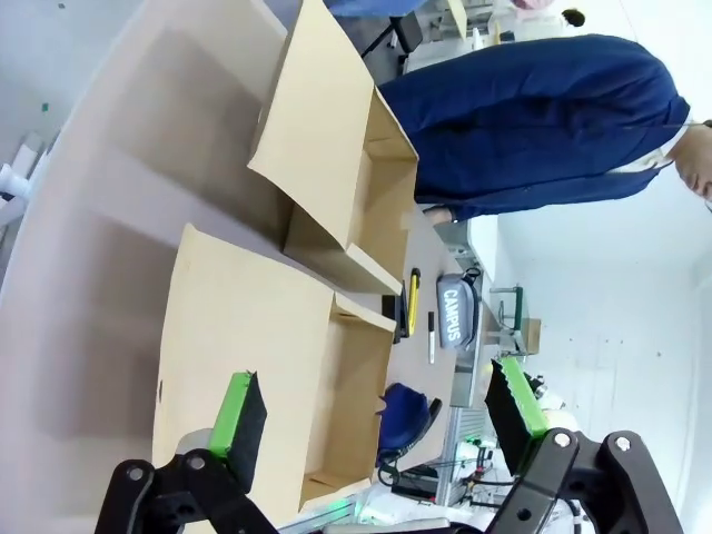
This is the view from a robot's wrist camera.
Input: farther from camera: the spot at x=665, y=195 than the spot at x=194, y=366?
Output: Yes
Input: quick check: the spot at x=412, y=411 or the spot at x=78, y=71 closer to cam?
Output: The spot at x=412, y=411
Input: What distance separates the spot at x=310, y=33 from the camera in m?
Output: 0.348 meters
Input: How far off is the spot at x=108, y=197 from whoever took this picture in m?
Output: 0.277 meters
